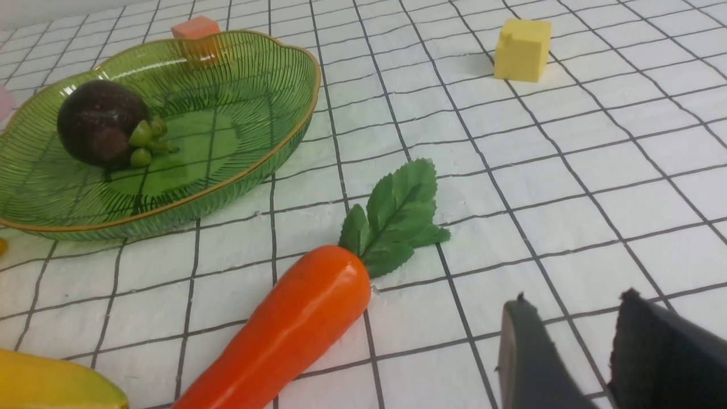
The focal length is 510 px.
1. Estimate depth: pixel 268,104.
16.5 inches.
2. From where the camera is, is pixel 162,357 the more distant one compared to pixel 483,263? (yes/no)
No.
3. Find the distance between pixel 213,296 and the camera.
11.3 inches.
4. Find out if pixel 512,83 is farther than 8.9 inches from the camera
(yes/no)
Yes.
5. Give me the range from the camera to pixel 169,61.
17.8 inches.
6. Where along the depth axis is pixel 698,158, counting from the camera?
12.1 inches.
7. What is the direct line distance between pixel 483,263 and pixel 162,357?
7.7 inches.
